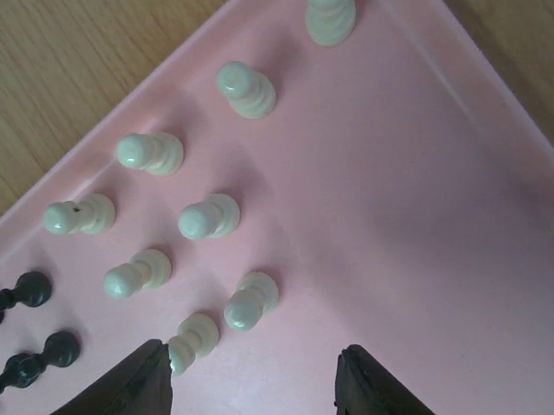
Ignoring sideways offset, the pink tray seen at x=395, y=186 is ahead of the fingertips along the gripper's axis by 0.049 meters.
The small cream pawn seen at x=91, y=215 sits 0.088 meters from the gripper's fingertips.
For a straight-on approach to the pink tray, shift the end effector 0.045 meters right and 0.030 meters up.
